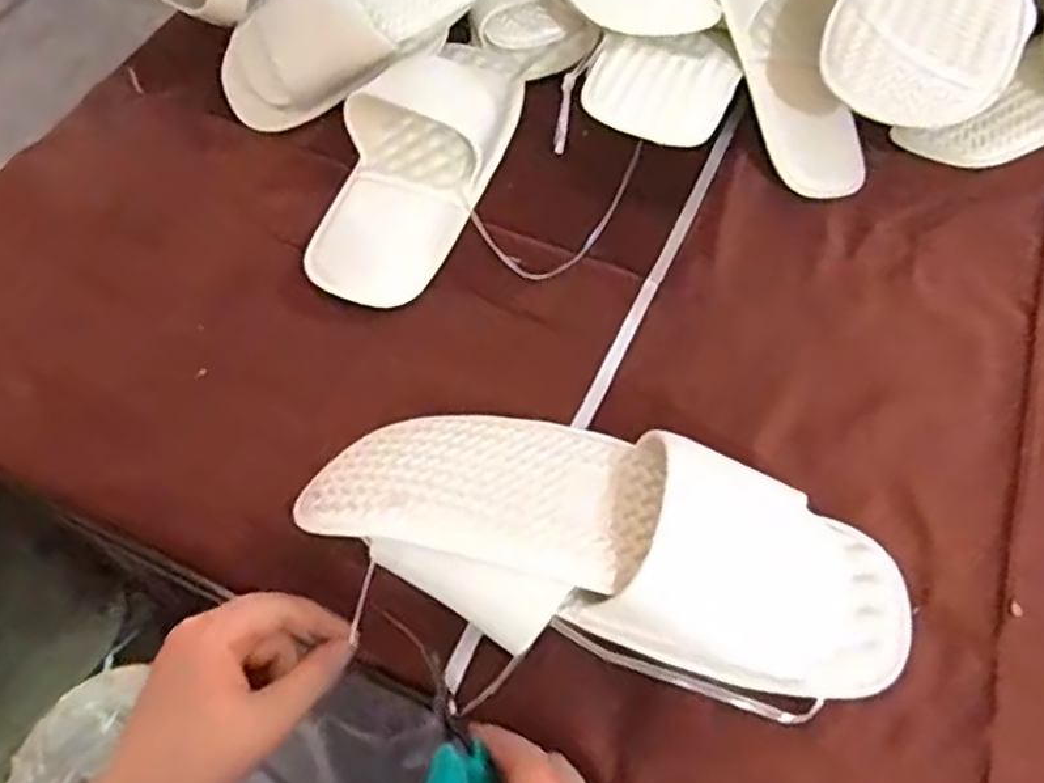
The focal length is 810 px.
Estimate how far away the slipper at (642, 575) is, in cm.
40.3
